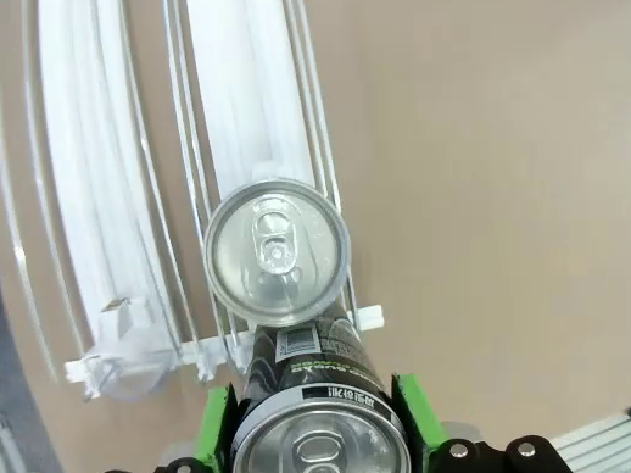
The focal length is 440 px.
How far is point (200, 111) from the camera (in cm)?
28.3
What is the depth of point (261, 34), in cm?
27.3
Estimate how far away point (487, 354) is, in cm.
34.3
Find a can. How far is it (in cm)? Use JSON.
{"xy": [318, 446], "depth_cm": 11.9}
